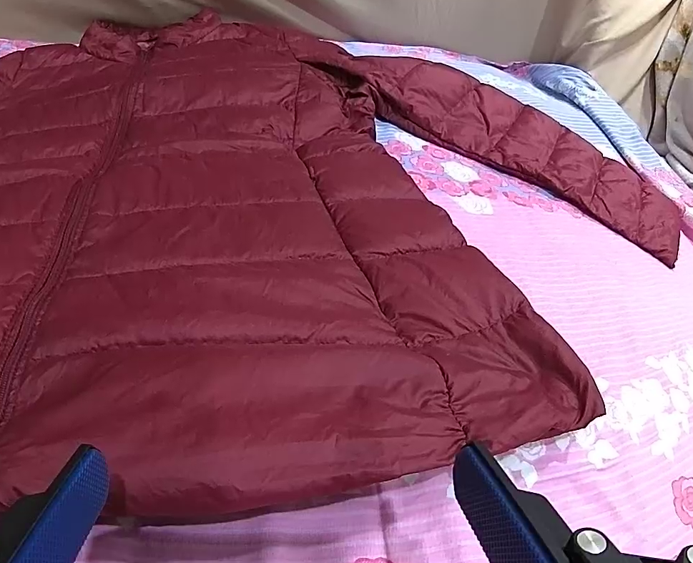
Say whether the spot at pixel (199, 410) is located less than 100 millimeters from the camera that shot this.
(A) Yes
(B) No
(B) No
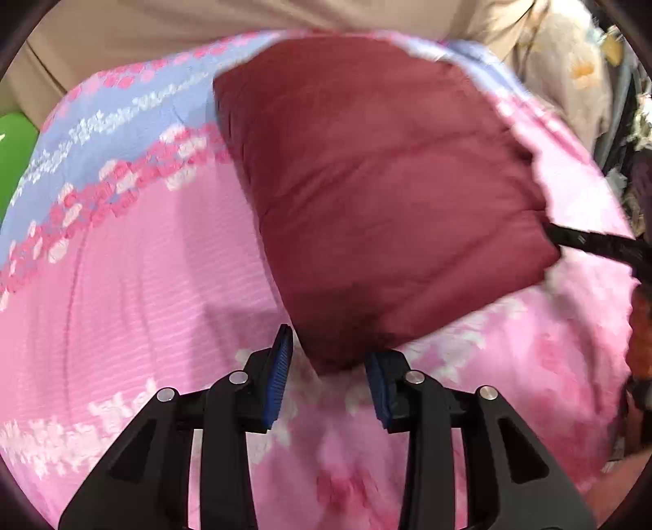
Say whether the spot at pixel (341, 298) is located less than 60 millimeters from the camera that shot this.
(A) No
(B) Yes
(A) No
